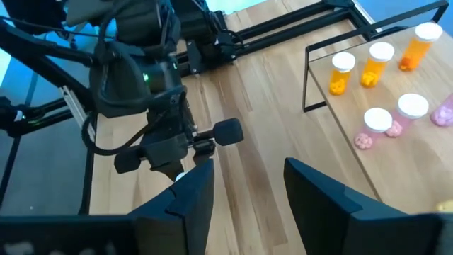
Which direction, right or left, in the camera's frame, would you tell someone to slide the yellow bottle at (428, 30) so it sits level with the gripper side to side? Left
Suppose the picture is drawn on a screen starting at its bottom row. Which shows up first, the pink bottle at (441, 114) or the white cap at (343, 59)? The pink bottle
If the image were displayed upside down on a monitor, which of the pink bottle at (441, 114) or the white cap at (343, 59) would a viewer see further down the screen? The white cap
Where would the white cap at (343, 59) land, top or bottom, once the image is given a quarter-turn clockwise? Bottom
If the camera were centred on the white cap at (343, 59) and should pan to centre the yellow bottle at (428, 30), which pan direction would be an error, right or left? Left
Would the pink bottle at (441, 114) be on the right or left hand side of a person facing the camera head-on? Left
